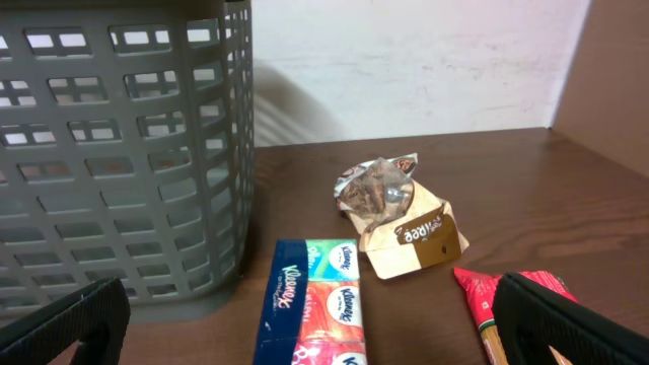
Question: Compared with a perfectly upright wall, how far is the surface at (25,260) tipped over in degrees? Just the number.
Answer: 7

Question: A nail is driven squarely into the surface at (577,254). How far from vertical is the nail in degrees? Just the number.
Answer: 0

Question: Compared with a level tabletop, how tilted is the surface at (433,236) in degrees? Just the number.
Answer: 36

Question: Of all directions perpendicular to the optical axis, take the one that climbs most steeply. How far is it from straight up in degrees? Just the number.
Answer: 30

